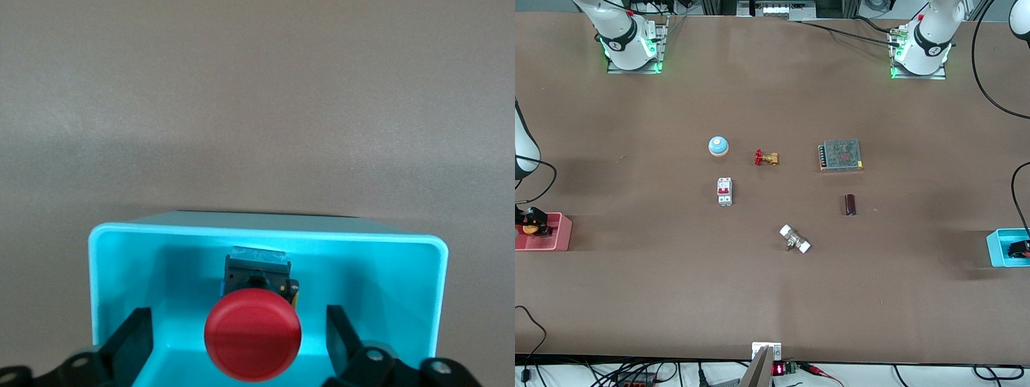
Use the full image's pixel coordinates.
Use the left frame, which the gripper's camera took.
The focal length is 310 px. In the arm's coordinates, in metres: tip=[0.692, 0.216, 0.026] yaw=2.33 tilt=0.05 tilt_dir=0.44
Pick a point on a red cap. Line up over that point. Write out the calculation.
Red cap: at (252, 336)
Going straight down, the gripper lands at: (240, 315)
Offset right in the picture: about 0.008 m
Offset up in the picture: about 0.016 m (measured in the arm's xy plane; from this camera angle, the point appears below the landing spot)
Picture right, in the arm's axes = (cos(yaw), sin(yaw)) = (cos(2.33), sin(2.33)) = (-0.688, 0.725)
Picture up, in the arm's axes = (-sin(yaw), cos(yaw)) = (-0.725, -0.688)
Move = offset right * picture right + offset up * picture up = 0.008 * (-0.688, 0.725) + 0.016 * (-0.725, -0.688) = (-0.017, -0.005) m
Target = tip + move = (0.692, 0.216) + (-0.017, -0.005) = (0.675, 0.211) m
Distance to move = sqrt((-0.017)^2 + (-0.005)^2) = 0.018 m
Lined up before the move (within 0.02 m)? 0.018 < 0.02, so yes
